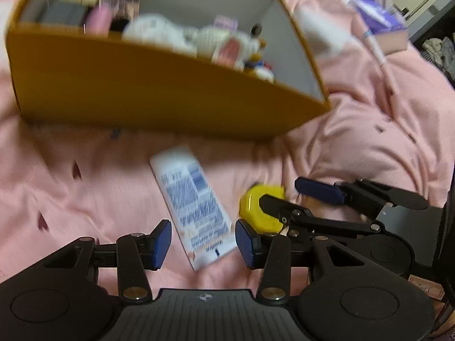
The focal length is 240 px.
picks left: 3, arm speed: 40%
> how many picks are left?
There are 3 picks left.
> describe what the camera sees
A black gripper is over a rumpled pink cloth with a white printed tube-like item and a small round yellow object on it, and an open yellowish-brown box of assorted items sits behind them.
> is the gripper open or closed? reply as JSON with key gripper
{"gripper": "open"}
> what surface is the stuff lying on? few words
rumpled pink patterned cloth
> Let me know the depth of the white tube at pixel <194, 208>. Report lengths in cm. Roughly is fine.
21cm
